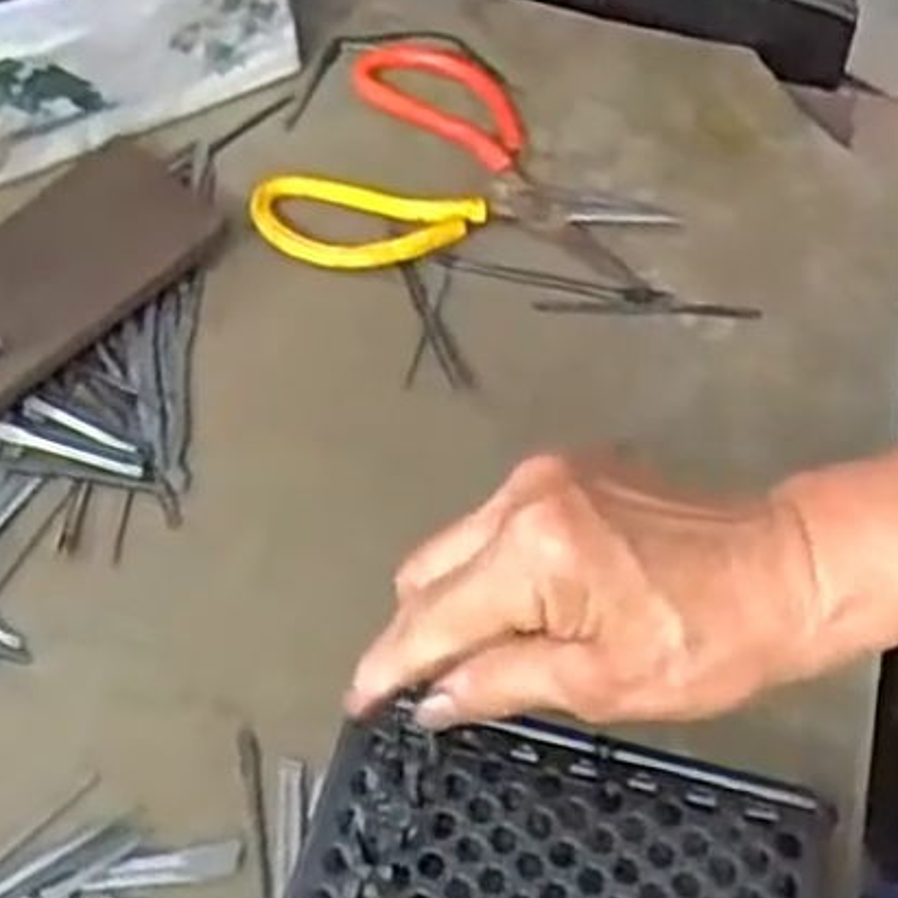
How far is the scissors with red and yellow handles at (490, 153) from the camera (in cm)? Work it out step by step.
Endpoints: (261, 180), (678, 223)
Physical size ≈ 20.0 cm
Apparent size = √((678 − 261)² + (223 − 180)²) = 419 px
Focal length ≈ 1440 px
Distance from the camera = focal length × physical size ÷ apparent size = 1440 × 20.0 ÷ 419 = 68.7 cm
